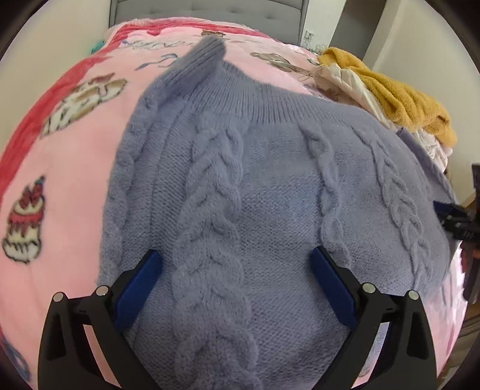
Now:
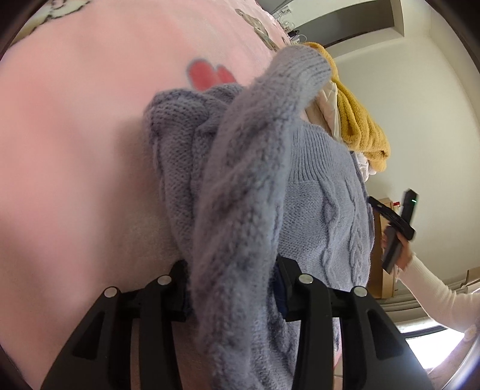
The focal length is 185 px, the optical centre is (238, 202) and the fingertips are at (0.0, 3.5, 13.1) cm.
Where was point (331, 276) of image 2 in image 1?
[334, 230]
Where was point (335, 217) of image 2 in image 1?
[326, 150]
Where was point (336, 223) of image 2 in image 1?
[330, 157]
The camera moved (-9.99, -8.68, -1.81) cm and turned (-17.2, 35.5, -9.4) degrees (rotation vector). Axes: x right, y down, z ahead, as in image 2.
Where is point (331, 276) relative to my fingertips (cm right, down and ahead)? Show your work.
In image 1: (334, 230)
Lens distortion: too large to triangulate
Depth ≈ 15.0 cm
Right of the camera ≈ 9.0 cm
Down from the camera ≈ 7.1 cm
From the fingertips = (right, down, depth) − fingertips = (9.0, 7.1, 15.0) − (0.0, 3.5, 13.1) = (9.0, 3.6, 1.9) cm
Between the fingers? no
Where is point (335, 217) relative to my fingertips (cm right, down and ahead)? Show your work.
In image 1: (326, 150)
Lens distortion: large, but it mostly cancels out here
Without the rotation = (326, 150) rotated by (17.2, -35.5, 9.4) degrees = (220, 97)
Shift in y = 97 − 217 = -120 px
Pixels from centre = 97 − 202 = -105 px
Depth = (focal length × move down − pixels from centre × move ahead) / shift = (185 × (-8.68) − (-105) × (-1.81)) / (-120) = (-1605.8 − 190.05) / (-120) = -1795.85 / (-120) = 15.0 cm
Right of the camera ≈ 8.8 cm
Down from the camera ≈ 1.4 cm
From the fingertips = (right, down, depth) − fingertips = (8.8, 1.4, 15.0) − (0.0, 3.5, 13.1) = (8.8, -2.1, 1.9) cm
Between the fingers? no
